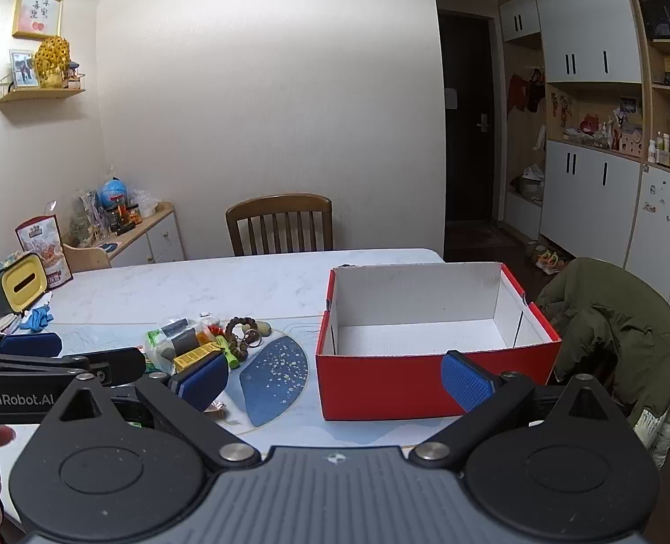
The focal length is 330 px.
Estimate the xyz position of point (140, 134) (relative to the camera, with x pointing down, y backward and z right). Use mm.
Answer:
(-658, -1295, -925)

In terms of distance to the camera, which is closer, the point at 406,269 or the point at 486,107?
the point at 406,269

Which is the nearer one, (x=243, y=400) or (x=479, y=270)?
(x=243, y=400)

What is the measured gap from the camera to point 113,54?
3.613 feet

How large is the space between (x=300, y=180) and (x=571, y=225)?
1.95 metres

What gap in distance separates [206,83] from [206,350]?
4.215 feet

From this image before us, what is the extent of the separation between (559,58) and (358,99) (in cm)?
175.9

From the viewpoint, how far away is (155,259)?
4.083ft

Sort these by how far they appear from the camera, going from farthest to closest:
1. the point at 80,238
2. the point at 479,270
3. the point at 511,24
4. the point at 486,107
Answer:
the point at 486,107 → the point at 511,24 → the point at 80,238 → the point at 479,270

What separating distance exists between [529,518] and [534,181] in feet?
10.11

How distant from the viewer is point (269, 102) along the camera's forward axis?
1.30 metres

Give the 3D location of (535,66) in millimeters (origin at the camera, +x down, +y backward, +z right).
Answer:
(-1981, -2319, 1924)

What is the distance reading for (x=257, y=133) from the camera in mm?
1352

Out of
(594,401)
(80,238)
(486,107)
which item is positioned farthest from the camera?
(486,107)

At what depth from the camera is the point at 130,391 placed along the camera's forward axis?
0.250 ft

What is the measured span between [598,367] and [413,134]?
1186mm

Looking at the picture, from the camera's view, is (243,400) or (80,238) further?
(80,238)

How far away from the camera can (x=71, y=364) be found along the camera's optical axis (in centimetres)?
10.8

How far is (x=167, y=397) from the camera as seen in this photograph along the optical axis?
0.238 feet

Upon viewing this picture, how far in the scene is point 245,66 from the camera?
1222mm

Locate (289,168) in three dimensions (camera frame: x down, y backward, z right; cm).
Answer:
(-46.0, -142.5, -20.3)

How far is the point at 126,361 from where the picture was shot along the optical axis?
0.513 ft

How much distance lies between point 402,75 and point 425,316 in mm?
1192
